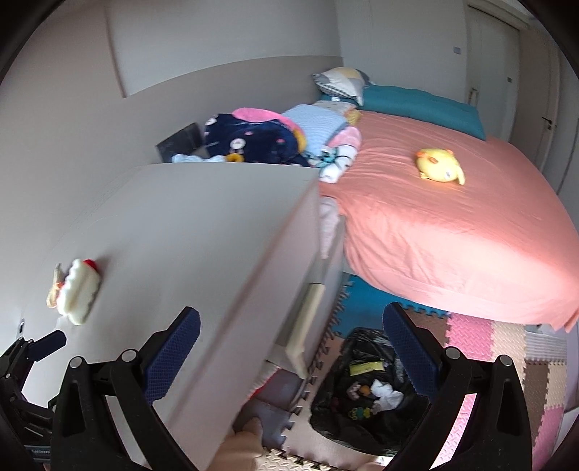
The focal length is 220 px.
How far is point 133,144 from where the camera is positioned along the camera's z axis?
0.439m

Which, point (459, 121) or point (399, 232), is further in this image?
point (459, 121)

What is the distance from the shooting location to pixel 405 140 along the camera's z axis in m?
1.026

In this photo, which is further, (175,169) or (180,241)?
(175,169)

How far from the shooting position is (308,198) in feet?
1.057

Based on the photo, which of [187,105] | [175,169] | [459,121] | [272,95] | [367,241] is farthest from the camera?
[459,121]

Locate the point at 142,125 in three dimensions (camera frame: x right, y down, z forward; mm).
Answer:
(-408, -327, 443)

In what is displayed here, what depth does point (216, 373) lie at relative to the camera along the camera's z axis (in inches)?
7.25

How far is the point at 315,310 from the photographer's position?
52.4 centimetres

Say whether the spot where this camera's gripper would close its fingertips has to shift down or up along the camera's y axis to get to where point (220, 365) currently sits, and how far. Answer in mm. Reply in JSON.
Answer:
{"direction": "down", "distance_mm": 81}

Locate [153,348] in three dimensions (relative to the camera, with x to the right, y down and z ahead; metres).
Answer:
(-0.054, 0.041, 0.069)

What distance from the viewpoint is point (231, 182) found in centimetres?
34.3

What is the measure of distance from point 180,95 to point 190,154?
20.7 centimetres

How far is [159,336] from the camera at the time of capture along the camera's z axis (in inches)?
3.04

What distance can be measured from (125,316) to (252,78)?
1.011 metres

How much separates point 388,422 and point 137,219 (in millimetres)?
915

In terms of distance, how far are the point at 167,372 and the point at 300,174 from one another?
31.4cm

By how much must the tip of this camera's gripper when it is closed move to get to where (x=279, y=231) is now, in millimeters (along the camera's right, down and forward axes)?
(-14, -52, 127)

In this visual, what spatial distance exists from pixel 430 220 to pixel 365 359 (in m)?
0.557

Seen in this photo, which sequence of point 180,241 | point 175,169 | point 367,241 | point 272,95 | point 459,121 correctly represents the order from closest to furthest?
point 180,241 < point 175,169 < point 367,241 < point 272,95 < point 459,121

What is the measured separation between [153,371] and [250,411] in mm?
882

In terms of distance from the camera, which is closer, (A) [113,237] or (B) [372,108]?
(A) [113,237]

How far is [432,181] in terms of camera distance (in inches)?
29.27

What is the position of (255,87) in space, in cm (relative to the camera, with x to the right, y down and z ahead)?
(-16.1, -71.5, 82.0)

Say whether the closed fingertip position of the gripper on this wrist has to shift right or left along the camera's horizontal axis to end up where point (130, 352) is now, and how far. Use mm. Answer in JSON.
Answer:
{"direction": "left", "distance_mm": 64}

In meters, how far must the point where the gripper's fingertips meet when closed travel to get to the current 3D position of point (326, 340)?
0.838

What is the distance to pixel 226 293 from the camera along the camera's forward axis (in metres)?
0.204
